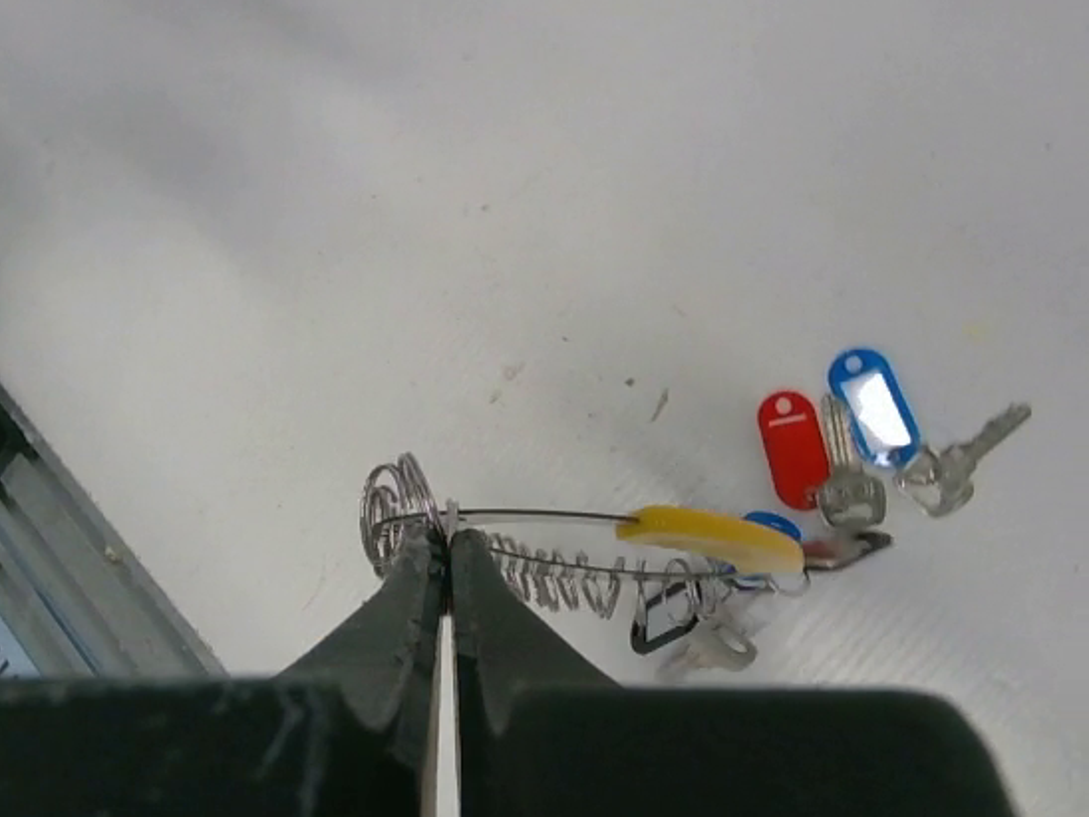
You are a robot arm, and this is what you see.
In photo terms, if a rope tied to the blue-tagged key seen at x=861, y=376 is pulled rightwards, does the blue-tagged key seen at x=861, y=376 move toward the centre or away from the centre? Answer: Away from the centre
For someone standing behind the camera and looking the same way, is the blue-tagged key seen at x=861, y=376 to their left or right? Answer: Right
